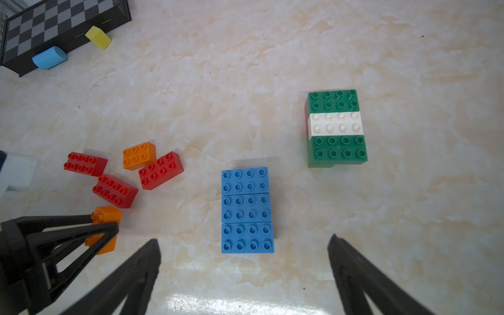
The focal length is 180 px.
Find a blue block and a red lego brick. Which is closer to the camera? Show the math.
Blue block: at (244, 208), depth ~ 22.5 cm
Red lego brick: at (165, 168), depth ~ 28.1 cm
Comparison: 22.5 < 28.1
Closer to the camera: blue block
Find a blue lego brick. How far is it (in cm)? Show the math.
Pixel: (245, 237)
Endpoints: (221, 238), (273, 237)
Apparent span = sqrt((273 - 221)**2 + (238 - 237)**2) = 52 px
Real span ~ 6.3 cm
Depth = focal length * real span / apparent span = 180 * 6.3 / 52 = 21.8 cm
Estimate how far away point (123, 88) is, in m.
0.38
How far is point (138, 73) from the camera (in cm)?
38.6
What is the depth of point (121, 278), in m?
0.07
